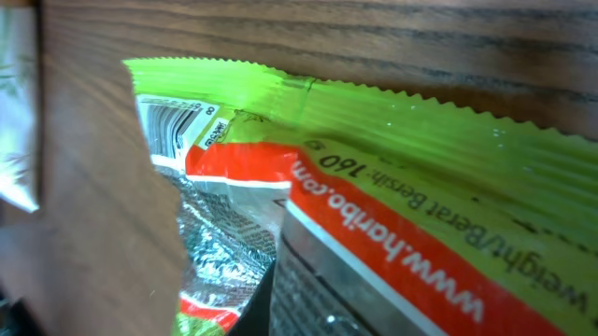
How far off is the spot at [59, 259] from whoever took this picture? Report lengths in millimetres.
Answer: 291 mm.
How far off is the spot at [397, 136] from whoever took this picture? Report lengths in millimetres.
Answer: 85 mm.
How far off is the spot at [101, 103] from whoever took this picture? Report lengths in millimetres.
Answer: 188 mm.
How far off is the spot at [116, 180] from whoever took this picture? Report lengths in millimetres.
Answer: 194 mm.
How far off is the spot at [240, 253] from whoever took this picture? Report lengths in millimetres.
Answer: 121 mm.
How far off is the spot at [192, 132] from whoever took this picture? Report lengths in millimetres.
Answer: 114 mm.
